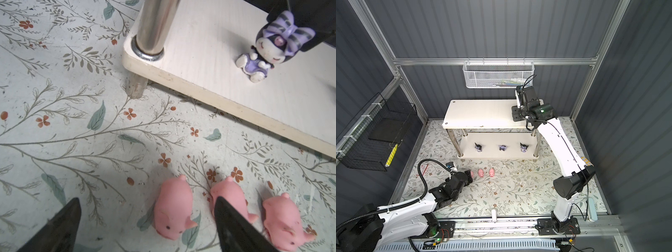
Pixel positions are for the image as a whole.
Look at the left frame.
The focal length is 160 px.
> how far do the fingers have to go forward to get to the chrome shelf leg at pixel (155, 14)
6.4 cm
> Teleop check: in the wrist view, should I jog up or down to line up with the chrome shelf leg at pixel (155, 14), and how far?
9.9 cm up
